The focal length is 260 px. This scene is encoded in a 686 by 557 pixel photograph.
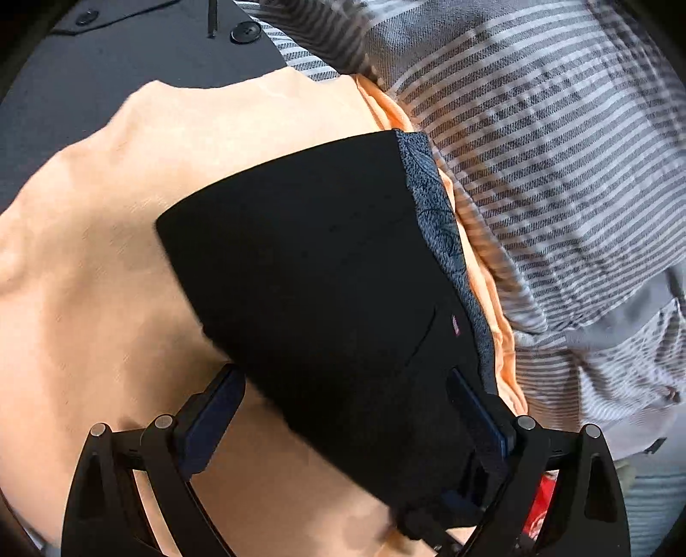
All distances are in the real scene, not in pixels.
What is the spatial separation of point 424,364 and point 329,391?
75mm

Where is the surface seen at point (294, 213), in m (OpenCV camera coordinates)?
(-0.025, -0.037, 0.123)

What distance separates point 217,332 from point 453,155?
21.1cm

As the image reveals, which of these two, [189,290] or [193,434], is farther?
[189,290]

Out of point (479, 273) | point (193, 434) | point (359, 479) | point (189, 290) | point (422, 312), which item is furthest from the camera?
point (479, 273)

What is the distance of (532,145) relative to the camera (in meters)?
0.146

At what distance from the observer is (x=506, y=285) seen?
246 millimetres

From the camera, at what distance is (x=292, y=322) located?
0.403 ft

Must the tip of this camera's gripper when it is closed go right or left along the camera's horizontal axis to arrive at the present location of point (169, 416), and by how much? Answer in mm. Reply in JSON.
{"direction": "left", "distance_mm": 57}

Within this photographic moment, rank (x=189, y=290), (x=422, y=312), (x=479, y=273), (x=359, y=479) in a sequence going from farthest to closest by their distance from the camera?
(x=479, y=273), (x=422, y=312), (x=359, y=479), (x=189, y=290)

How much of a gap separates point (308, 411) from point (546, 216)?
236 millimetres

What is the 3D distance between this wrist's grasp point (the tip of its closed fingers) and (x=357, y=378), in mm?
19

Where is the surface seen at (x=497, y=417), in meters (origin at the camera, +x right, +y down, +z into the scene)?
(0.049, 0.041, 0.069)

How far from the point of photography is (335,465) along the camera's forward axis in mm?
129

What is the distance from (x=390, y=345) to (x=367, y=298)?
3.3 centimetres

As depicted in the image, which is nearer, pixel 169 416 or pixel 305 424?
pixel 169 416

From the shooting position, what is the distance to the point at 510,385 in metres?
0.338

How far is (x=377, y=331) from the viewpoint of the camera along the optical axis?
15.2 centimetres

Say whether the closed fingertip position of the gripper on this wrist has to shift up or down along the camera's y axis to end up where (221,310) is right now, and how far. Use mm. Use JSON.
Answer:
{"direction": "up", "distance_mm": 26}

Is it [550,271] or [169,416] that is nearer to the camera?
[169,416]

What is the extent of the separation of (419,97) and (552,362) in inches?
14.56

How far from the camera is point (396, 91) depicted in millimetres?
169

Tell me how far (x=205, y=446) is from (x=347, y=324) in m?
0.093

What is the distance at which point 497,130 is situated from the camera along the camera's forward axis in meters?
0.153

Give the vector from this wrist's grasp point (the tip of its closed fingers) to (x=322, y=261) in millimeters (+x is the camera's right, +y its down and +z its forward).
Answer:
(-12, -49, 2)

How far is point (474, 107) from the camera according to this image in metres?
0.149

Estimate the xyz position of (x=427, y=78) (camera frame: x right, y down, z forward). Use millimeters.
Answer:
(62, -161, 148)
